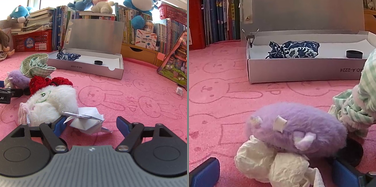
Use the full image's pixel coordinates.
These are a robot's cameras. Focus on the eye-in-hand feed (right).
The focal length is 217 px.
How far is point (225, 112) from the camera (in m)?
0.239
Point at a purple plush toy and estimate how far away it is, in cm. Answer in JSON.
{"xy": [298, 131], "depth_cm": 13.6}
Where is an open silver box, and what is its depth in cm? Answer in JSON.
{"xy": [334, 71], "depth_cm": 29.8}
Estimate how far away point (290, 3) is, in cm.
48.7
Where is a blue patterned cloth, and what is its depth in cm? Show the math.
Pixel: (294, 49)
Edge pixels: (271, 50), (318, 49)
Apparent size = sqrt((318 - 271)^2 + (50 - 49)^2) = 47 px
Physical size: about 7.8 cm
Depth = focal length * physical size / apparent size = 217 * 7.8 / 47 = 36.0 cm
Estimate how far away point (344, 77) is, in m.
0.304
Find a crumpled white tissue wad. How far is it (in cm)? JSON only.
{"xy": [273, 165], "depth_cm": 14.0}
